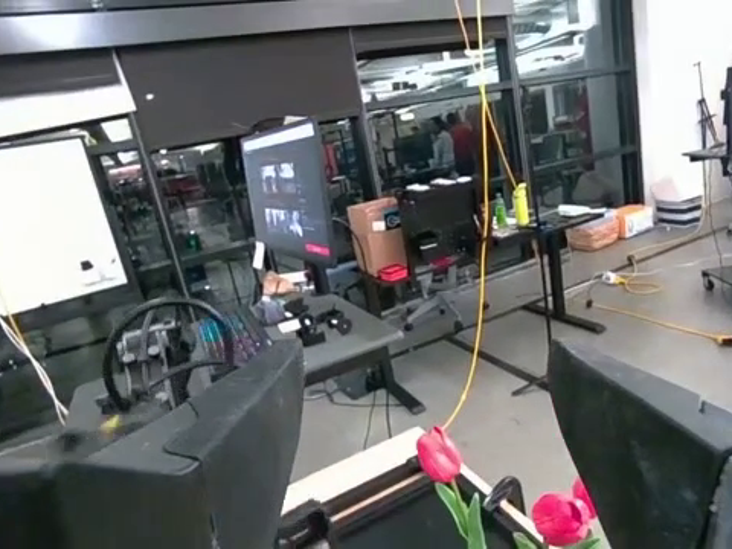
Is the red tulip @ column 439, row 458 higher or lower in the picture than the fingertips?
lower
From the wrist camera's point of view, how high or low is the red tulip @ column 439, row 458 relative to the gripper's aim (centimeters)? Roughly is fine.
25 down
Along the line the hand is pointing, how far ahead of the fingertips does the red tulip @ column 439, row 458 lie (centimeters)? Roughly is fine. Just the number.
26
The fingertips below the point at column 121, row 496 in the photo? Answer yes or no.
no
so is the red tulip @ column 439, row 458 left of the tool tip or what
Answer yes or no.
no
